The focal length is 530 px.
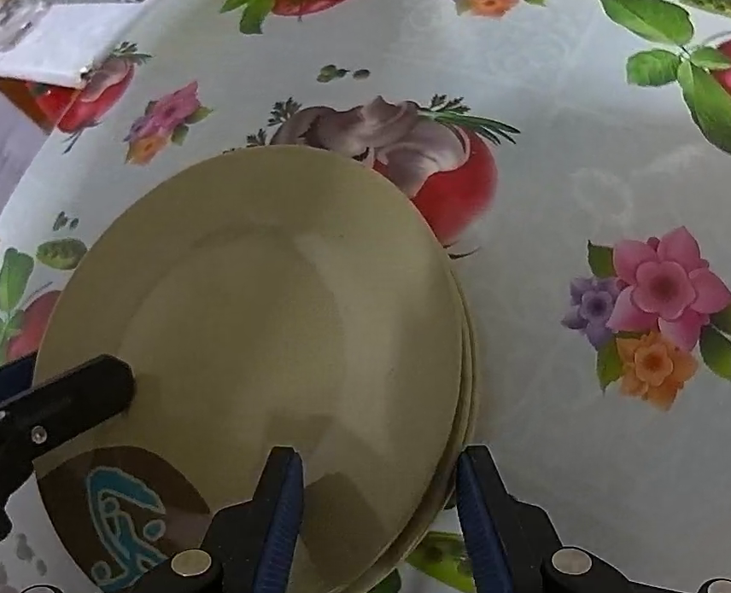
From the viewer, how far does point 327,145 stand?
0.204m

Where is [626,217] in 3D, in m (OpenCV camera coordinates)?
(0.083, -0.026, 0.152)

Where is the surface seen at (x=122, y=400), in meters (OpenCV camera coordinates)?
(-0.075, 0.031, 0.148)

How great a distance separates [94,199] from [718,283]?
0.280 m

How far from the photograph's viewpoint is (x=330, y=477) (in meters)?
0.124

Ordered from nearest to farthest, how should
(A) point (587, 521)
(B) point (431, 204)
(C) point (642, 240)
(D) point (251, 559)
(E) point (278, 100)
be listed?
(D) point (251, 559), (A) point (587, 521), (C) point (642, 240), (B) point (431, 204), (E) point (278, 100)

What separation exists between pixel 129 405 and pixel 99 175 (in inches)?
6.44

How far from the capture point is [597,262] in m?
0.149

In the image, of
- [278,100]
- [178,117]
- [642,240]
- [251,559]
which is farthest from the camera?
[178,117]

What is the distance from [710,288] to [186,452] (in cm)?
16.2

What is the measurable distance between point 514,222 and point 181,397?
0.384 feet

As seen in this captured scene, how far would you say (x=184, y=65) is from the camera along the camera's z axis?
0.275 m

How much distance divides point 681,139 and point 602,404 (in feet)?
0.329

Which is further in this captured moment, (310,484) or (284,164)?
(284,164)

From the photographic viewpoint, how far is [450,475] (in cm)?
11.5

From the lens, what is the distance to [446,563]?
128 millimetres

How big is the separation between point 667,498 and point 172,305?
15.7 cm

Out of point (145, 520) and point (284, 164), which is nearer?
point (145, 520)

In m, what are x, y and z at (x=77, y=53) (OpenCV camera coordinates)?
(-0.240, -0.206, 0.358)

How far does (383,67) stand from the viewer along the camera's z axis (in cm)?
21.5

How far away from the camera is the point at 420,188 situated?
0.181m

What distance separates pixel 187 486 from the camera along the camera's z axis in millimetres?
137

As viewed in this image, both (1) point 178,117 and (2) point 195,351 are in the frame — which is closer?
(2) point 195,351
